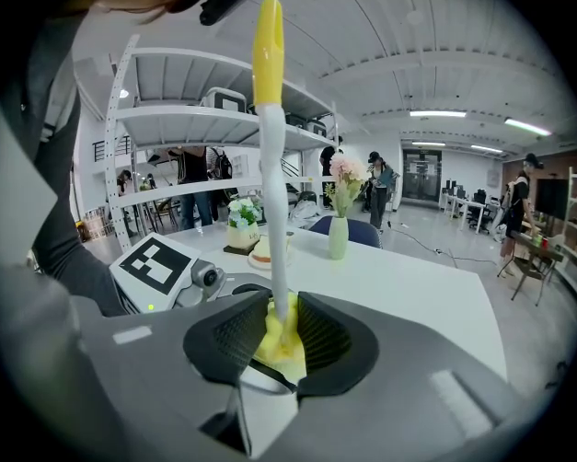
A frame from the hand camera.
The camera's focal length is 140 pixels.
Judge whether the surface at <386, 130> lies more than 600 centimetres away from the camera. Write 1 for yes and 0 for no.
0
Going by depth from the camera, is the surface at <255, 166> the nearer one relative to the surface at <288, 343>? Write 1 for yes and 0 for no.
0
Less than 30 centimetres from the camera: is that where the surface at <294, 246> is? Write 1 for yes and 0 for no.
0
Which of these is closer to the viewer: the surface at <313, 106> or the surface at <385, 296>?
The surface at <385, 296>, I think.
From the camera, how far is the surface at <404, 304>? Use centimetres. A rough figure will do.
I'd estimate 21 centimetres.
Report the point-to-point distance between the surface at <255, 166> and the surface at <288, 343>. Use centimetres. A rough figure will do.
Somewhere around 483 centimetres.
